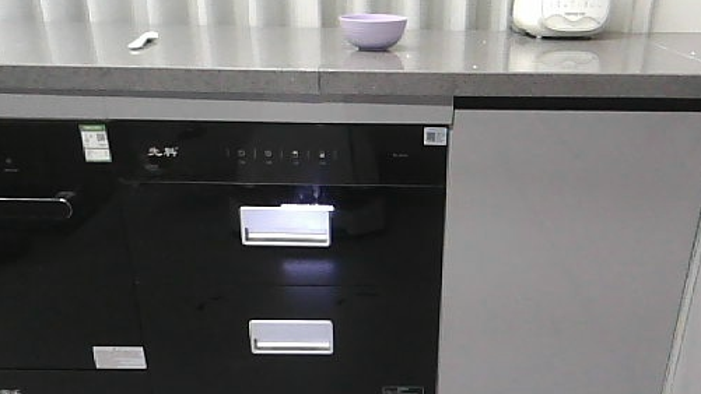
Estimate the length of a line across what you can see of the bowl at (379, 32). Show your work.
Real size ≈ 11.4 cm
Edge pixels: (343, 32), (403, 32)
Size in pixels = 403 - 343 = 60 px
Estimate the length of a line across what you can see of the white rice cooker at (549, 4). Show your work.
Real size ≈ 21.3 cm
Edge pixels: (514, 4), (609, 4)
Size in pixels = 609 - 514 = 95 px
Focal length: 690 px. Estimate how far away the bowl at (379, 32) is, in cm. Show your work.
Depth = focal length × real size / size in pixels = 690 × 11.4 / 60 = 131.1 cm
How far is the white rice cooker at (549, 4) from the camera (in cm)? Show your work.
Depth = focal length × real size / size in pixels = 690 × 21.3 / 95 = 154.7 cm
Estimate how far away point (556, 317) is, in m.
1.361
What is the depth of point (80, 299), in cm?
133.8
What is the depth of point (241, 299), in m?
1.345
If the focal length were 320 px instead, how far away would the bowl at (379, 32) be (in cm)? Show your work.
Depth = focal length × real size / size in pixels = 320 × 11.4 / 60 = 60.8 cm
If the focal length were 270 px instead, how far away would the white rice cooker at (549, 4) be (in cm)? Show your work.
Depth = focal length × real size / size in pixels = 270 × 21.3 / 95 = 60.5 cm
